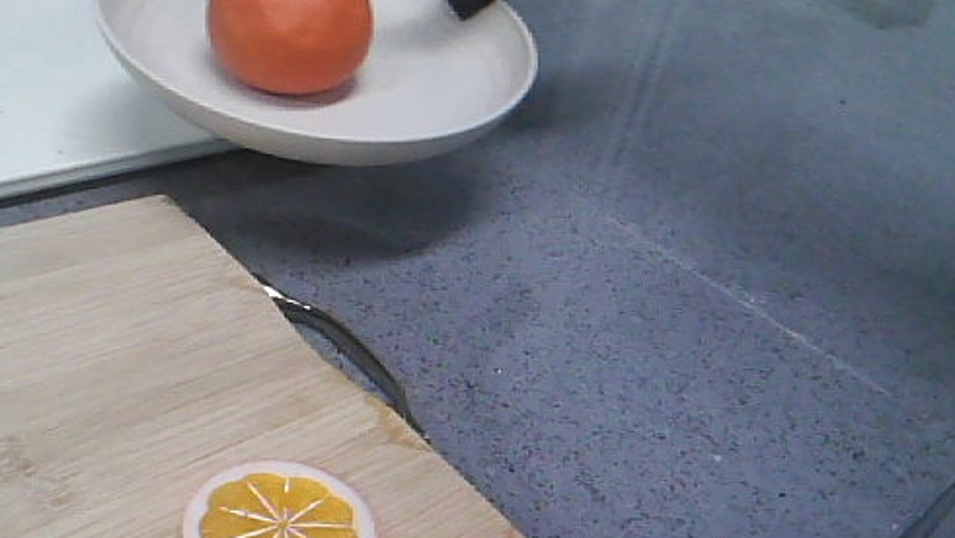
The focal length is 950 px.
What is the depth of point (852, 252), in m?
0.53
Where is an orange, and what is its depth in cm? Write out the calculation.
Position in the image: (293, 34)
Edge pixels: (209, 35), (371, 35)
Size in the image = 371 - 209 = 162 px
Actual size ≈ 7.1 cm
Distance = focal length · actual size / size in the image = 950 · 7.1 / 162 = 41.6 cm
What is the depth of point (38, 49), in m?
0.53
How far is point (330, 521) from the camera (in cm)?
30.1
